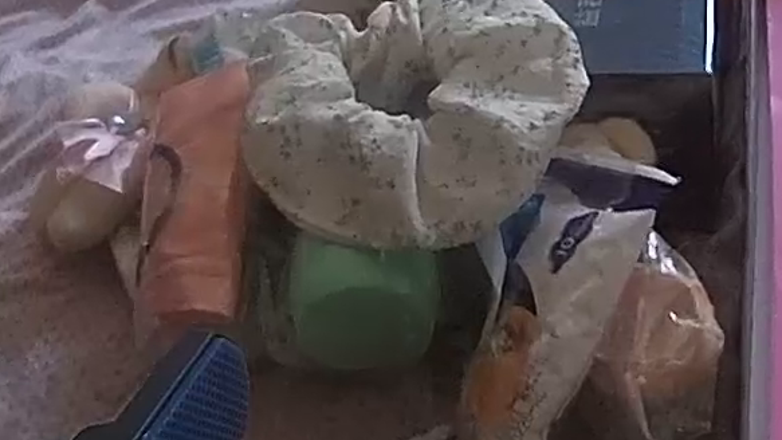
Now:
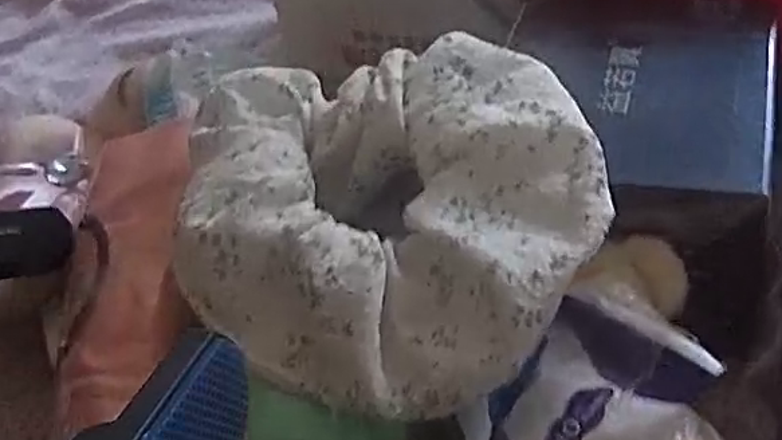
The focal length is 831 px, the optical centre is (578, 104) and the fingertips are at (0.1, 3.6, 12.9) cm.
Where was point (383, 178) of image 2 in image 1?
[407, 86]
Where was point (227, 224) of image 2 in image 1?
[290, 117]
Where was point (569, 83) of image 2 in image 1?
[549, 1]
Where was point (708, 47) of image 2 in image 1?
out of view
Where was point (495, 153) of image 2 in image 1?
[495, 51]
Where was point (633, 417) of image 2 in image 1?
[613, 224]
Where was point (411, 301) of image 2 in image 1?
[438, 159]
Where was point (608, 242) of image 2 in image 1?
[586, 112]
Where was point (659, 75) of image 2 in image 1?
out of view
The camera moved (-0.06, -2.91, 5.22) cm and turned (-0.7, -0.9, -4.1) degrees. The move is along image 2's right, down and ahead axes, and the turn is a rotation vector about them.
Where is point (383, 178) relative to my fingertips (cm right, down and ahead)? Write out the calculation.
In image 1: (407, 86)
Lens distortion: small
Corrected for the turn = (407, 86) rotated by (0.7, 0.9, 4.1) degrees = (423, 64)
Disparity in y = 64 - 178 = -114 px
Pixels from centre = 64 - 104 = -40 px
Depth = (focal length * move down - pixels from centre * move ahead) / disparity = (831 * (-2.91) - (-40) * 5.22) / (-114) = (-2418.21 - (-208.8)) / (-114) = -2209.41 / (-114) = 19.4 cm
Right of the camera = (x - centre x) * depth / focal length = (383 - 578) * 19.4 / 831 = -4.6 cm
Down from the camera = (y - centre y) * depth / focal length = (178 - 104) * 19.4 / 831 = 1.7 cm
From the fingertips = (right, down, depth) - fingertips = (-4.6, 1.7, 19.4) - (0.1, 3.6, 12.9) = (-4.7, -1.9, 6.5) cm
If I closed now, would that point be between the fingertips? no
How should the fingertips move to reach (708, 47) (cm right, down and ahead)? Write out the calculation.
In image 1: out of view, so can't triangulate
Estimated depth: about 22.1 cm
Right of the camera = (x - centre x) * depth / focal length = (708 - 578) * 22.1 / 831 = 3.5 cm
Down from the camera = (y - centre y) * depth / focal length = (47 - 104) * 22.1 / 831 = -1.5 cm
From the fingertips = (right, down, depth) - fingertips = (3.5, -1.5, 22.1) - (0.1, 3.6, 12.9) = (3.4, -5.1, 9.2) cm
If I closed now, would that point be between the fingertips? no
